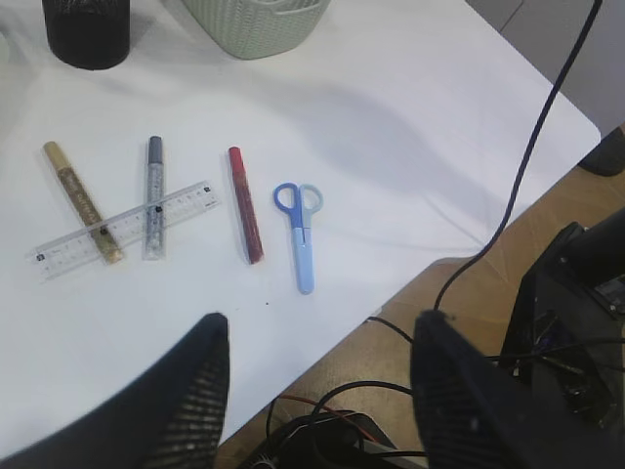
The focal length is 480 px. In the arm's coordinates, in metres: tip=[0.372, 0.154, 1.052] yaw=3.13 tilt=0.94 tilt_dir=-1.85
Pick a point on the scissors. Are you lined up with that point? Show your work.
Scissors: pixel (300, 214)
Going straight down, the gripper lands at: (186, 446)
Error right in the image ≈ 0.084 m
Error up in the image ≈ 0.216 m
Image right, in the arm's axes = (cos(yaw), sin(yaw)) = (cos(3.13), sin(3.13)) = (-1.000, 0.012)
Image up, in the arm's axes = (-sin(yaw), cos(yaw)) = (-0.012, -1.000)
Move = error right × image right + error up × image up = 0.084 × (-1.000, 0.012) + 0.216 × (-0.012, -1.000) = (-0.087, -0.215) m
New position = tip + move = (0.372, 0.154) + (-0.087, -0.215) = (0.285, -0.061) m
Distance to move = √((-0.087)² + (-0.215)²) = 0.232 m
Lined up (within 0.02 m)? 0.232 ≥ 0.02, so no
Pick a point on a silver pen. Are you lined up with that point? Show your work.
Silver pen: pixel (154, 217)
Going straight down, the gripper lands at: (186, 446)
Error right in the image ≈ -0.053 m
Error up in the image ≈ 0.182 m
Image right, in the arm's axes = (cos(yaw), sin(yaw)) = (cos(3.13), sin(3.13)) = (-1.000, 0.012)
Image up, in the arm's axes = (-sin(yaw), cos(yaw)) = (-0.012, -1.000)
Move = error right × image right + error up × image up = -0.053 × (-1.000, 0.012) + 0.182 × (-0.012, -1.000) = (0.051, -0.183) m
New position = tip + move = (0.372, 0.154) + (0.051, -0.183) = (0.423, -0.029) m
Distance to move = √(0.051² + (-0.183)²) = 0.190 m
Lined up (within 0.02 m)? 0.190 ≥ 0.02, so no
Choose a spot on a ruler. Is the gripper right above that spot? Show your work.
Ruler: pixel (60, 256)
Going straight down, the gripper lands at: (186, 446)
Error right in the image ≈ -0.120 m
Error up in the image ≈ 0.138 m
Image right, in the arm's axes = (cos(yaw), sin(yaw)) = (cos(3.13), sin(3.13)) = (-1.000, 0.012)
Image up, in the arm's axes = (-sin(yaw), cos(yaw)) = (-0.012, -1.000)
Move = error right × image right + error up × image up = -0.120 × (-1.000, 0.012) + 0.138 × (-0.012, -1.000) = (0.118, -0.139) m
New position = tip + move = (0.372, 0.154) + (0.118, -0.139) = (0.490, 0.015) m
Distance to move = √(0.118² + (-0.139)²) = 0.182 m
Lined up (within 0.02 m)? 0.182 ≥ 0.02, so no
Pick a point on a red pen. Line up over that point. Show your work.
Red pen: pixel (244, 197)
Going straight down, the gripper lands at: (186, 446)
Error right in the image ≈ 0.025 m
Error up in the image ≈ 0.220 m
Image right, in the arm's axes = (cos(yaw), sin(yaw)) = (cos(3.13), sin(3.13)) = (-1.000, 0.012)
Image up, in the arm's axes = (-sin(yaw), cos(yaw)) = (-0.012, -1.000)
Move = error right × image right + error up × image up = 0.025 × (-1.000, 0.012) + 0.220 × (-0.012, -1.000) = (-0.028, -0.220) m
New position = tip + move = (0.372, 0.154) + (-0.028, -0.220) = (0.344, -0.066) m
Distance to move = √((-0.028)² + (-0.220)²) = 0.222 m
Lined up to begin with (within 0.02 m)? 0.222 ≥ 0.02, so no
